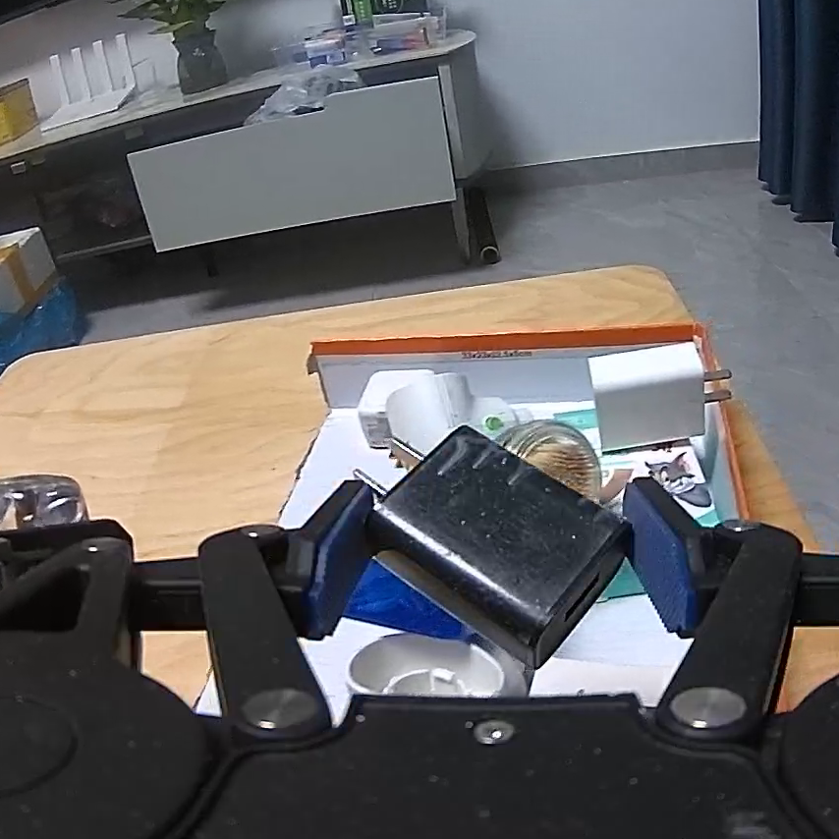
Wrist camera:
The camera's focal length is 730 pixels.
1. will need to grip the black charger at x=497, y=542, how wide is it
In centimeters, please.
4.2 centimeters
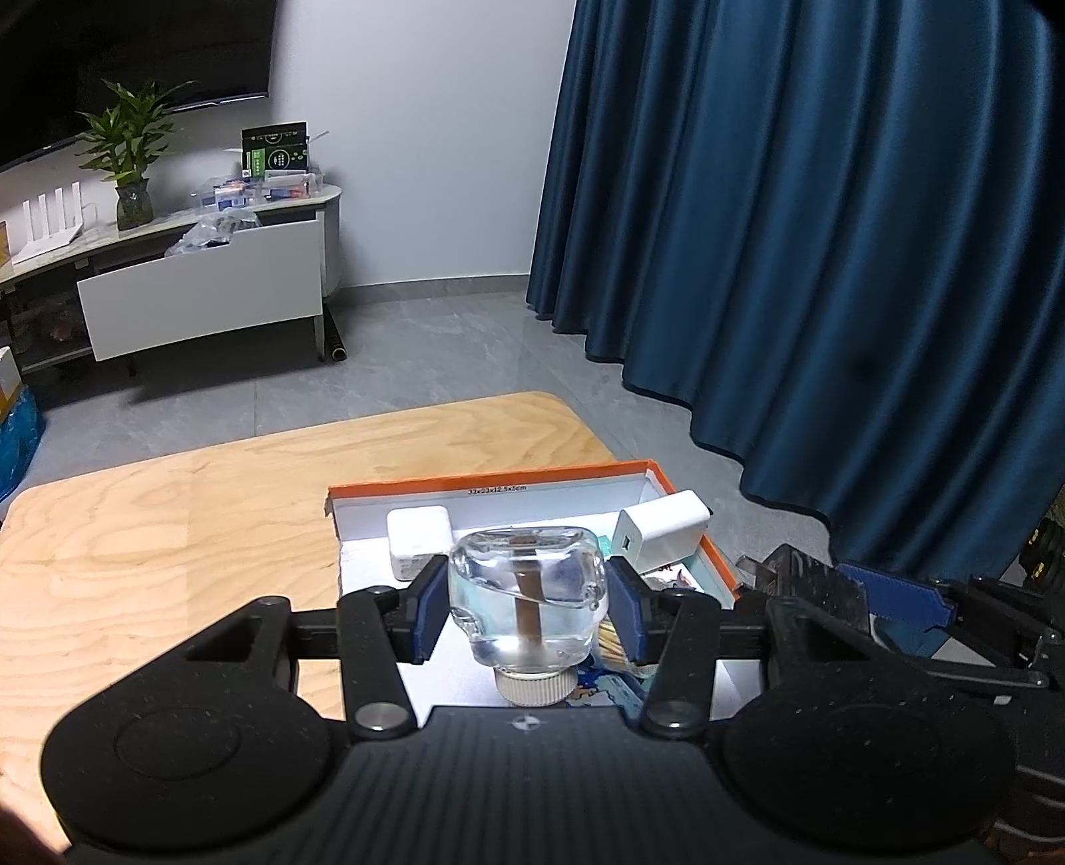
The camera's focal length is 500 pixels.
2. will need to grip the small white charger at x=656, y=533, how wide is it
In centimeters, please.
6.4 centimeters
